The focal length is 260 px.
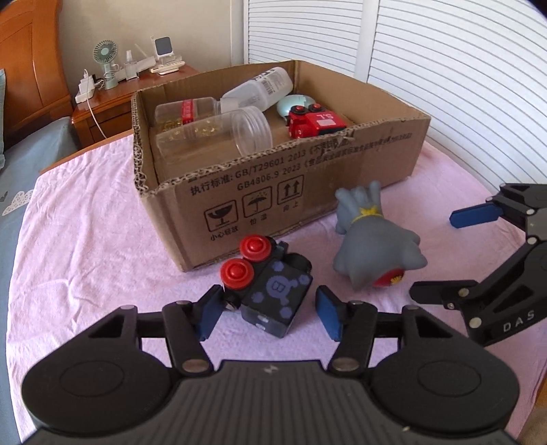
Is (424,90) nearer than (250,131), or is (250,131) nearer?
(250,131)

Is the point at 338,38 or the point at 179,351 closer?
the point at 179,351

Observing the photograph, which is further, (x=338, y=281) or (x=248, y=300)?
(x=338, y=281)

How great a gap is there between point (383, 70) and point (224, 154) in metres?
0.536

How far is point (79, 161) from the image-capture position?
0.273 metres

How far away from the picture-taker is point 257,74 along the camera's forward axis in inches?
12.72

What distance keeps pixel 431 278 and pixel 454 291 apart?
0.049 metres

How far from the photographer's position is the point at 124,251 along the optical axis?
0.602 feet

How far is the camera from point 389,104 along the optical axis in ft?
0.744

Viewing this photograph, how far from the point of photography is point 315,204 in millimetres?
188

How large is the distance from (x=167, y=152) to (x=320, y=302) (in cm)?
14.5

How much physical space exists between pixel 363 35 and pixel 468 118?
0.330 metres

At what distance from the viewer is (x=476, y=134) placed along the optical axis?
356mm

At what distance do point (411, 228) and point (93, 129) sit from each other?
879 millimetres

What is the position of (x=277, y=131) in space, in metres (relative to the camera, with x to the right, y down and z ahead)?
(0.008, -0.110, 0.269)

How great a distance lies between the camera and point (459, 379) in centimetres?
4.3

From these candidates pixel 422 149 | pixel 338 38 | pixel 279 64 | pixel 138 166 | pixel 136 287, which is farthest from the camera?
pixel 338 38

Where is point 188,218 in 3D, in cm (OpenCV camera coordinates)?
(-4.5, -0.6, 13.5)

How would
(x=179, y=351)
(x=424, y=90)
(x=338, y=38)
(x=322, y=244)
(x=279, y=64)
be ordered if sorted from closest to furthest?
(x=179, y=351), (x=322, y=244), (x=279, y=64), (x=424, y=90), (x=338, y=38)

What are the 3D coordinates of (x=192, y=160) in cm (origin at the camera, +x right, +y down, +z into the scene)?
(-6.0, -5.4, 18.5)

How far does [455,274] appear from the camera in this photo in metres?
0.170

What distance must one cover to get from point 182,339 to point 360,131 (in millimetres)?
159

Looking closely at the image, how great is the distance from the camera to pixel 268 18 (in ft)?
2.544
